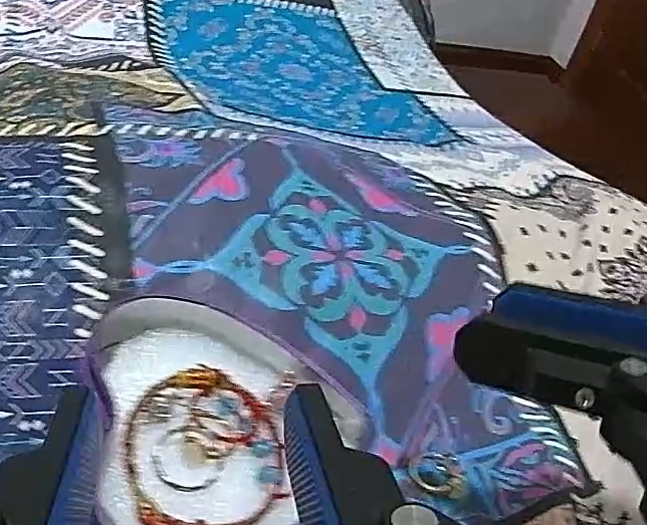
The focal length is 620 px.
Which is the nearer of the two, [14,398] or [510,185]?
[14,398]

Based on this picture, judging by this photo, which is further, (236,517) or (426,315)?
(426,315)

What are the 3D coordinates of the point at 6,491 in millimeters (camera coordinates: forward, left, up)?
(78, 46, -35)

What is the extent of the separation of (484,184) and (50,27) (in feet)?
1.267

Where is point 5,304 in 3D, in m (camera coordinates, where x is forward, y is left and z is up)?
(0.217, 0.123, -0.017)

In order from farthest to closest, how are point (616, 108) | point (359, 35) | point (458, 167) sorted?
point (616, 108)
point (359, 35)
point (458, 167)

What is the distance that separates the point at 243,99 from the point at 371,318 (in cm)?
25.8

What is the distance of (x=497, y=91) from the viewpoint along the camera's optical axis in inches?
79.17

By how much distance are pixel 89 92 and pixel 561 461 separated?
342 mm

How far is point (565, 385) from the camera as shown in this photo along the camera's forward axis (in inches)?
5.11

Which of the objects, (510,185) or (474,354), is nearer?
(474,354)

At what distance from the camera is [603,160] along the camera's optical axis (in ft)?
6.727

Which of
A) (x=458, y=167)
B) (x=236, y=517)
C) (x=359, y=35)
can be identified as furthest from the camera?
(x=359, y=35)

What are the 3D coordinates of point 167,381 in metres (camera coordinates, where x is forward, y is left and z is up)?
(0.199, 0.051, -0.040)

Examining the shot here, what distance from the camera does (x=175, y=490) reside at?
178 millimetres

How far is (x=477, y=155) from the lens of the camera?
0.501m

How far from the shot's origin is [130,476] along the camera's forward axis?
0.563 ft

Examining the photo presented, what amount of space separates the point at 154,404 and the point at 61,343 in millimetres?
55

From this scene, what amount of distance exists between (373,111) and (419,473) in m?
0.383

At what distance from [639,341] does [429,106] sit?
1.613 ft

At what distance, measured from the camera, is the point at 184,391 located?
0.201 meters

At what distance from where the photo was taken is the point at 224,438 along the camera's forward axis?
198mm

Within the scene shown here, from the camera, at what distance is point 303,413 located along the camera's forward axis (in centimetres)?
11.3
